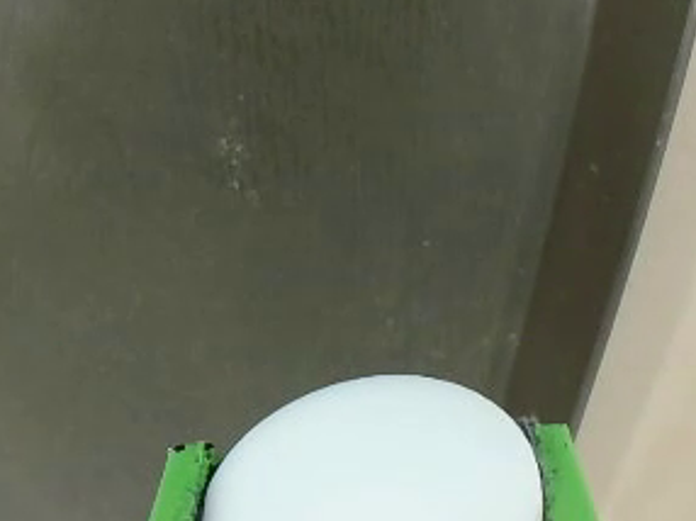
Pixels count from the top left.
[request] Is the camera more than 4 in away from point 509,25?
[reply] Yes
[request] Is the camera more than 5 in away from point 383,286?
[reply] Yes
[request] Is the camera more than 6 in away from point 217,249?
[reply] Yes
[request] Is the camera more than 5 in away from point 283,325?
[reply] Yes
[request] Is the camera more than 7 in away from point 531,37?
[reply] Yes
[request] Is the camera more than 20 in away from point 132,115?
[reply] No
